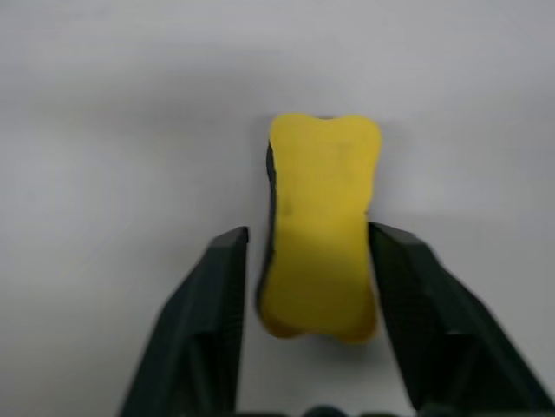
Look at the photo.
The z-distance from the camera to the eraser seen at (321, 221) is 0.099 m.
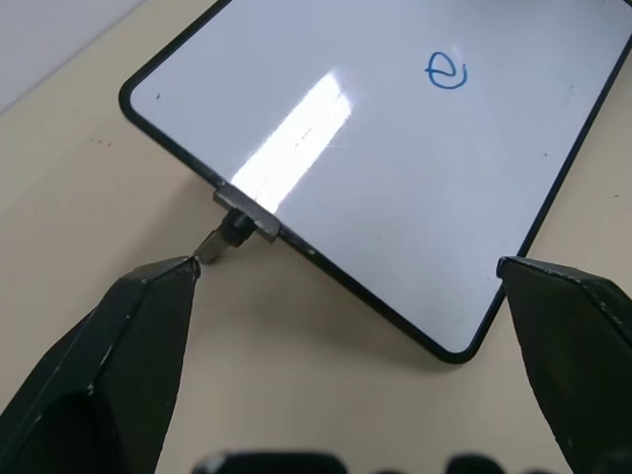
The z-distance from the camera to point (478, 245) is 0.208 m.
